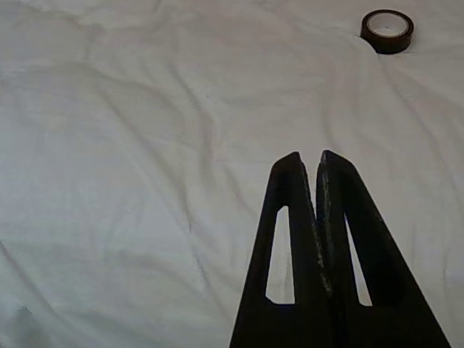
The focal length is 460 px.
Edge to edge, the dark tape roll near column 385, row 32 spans 5.2 cm.
